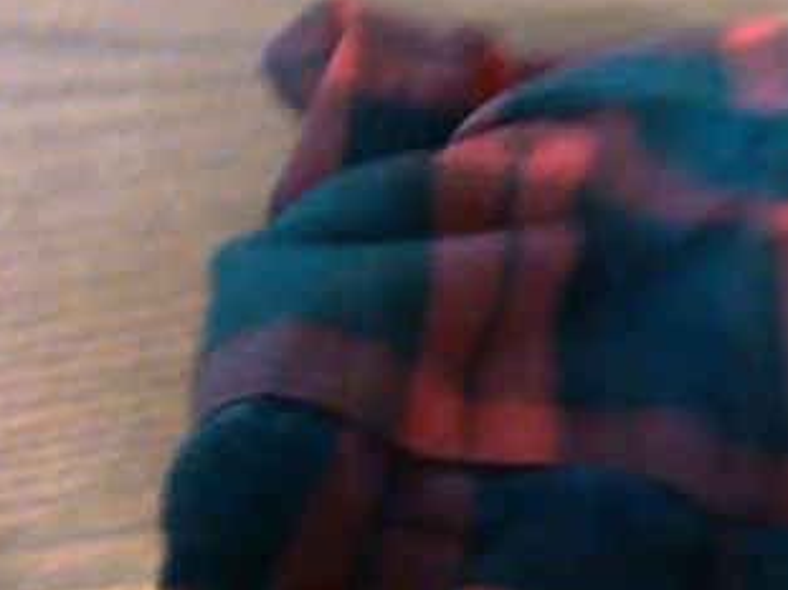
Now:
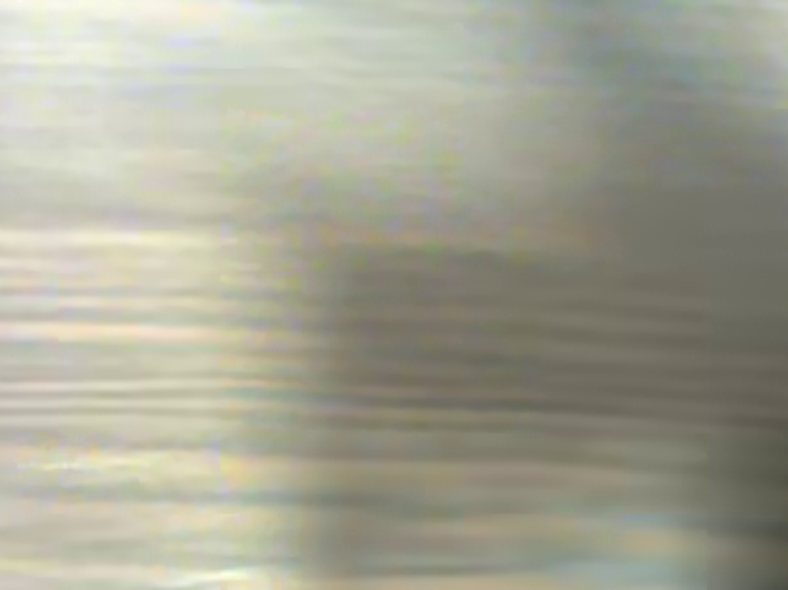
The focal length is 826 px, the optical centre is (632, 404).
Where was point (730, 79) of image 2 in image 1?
[66, 185]
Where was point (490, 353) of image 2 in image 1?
out of view
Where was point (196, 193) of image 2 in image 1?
out of view
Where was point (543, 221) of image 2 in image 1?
out of view
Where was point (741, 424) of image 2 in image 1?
[117, 446]
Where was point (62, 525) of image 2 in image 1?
out of view
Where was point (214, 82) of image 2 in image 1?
out of view
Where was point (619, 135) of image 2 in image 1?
out of view
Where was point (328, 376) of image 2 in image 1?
out of view
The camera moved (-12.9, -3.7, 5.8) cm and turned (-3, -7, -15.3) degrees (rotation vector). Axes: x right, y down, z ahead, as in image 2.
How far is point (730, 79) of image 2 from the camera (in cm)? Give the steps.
Same point in image 1: (66, 185)
Lens distortion: small
Without the rotation = (66, 185) rotated by (3, 7, 15.3) degrees = (271, 32)
Parallax in x = 271 - 730 = -459 px
Pixels from centre = 271 - 632 = -361 px
Depth = (focal length × move right - pixels from centre × move ahead) / parallax = (826 × (-12.9) - (-361) × 5.8) / (-459) = (-10655.4 - (-2093.8)) / (-459) = -8561.6 / (-459) = 18.7 cm
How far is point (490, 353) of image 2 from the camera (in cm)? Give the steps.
Same point in image 1: out of view, so can't triangulate
Depth by eye ≈ 17.2 cm
